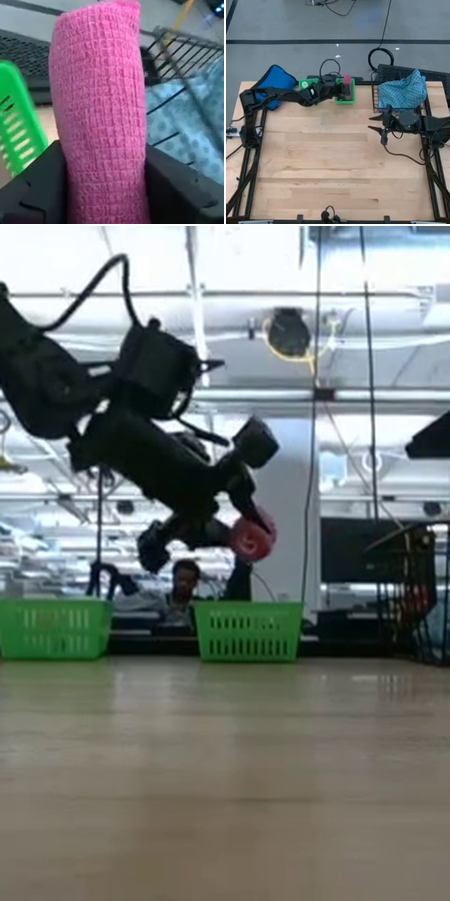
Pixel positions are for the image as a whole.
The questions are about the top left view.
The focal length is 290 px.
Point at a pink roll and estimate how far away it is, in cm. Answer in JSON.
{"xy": [98, 103], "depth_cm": 8.6}
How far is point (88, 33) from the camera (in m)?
0.089
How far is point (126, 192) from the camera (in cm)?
8.2
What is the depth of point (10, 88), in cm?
20.1
